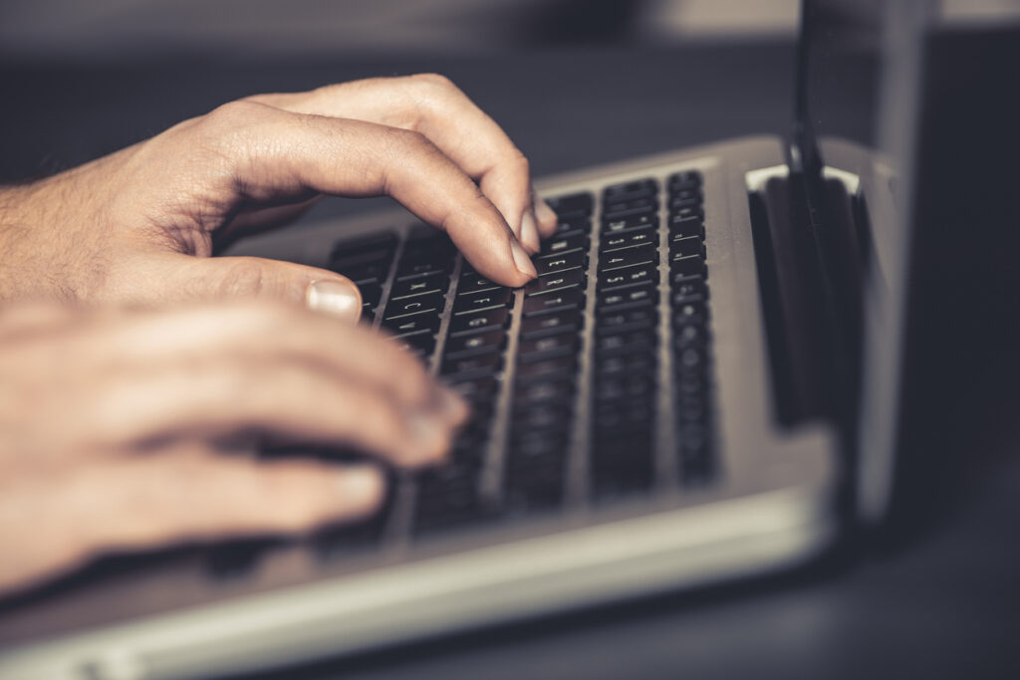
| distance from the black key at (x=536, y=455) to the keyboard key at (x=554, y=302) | 0.07 metres |
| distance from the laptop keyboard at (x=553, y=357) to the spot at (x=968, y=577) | 0.11 metres |
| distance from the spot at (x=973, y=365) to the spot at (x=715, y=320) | 0.06 metres |
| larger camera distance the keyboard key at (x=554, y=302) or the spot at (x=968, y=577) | the keyboard key at (x=554, y=302) |
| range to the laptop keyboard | 0.33 metres |
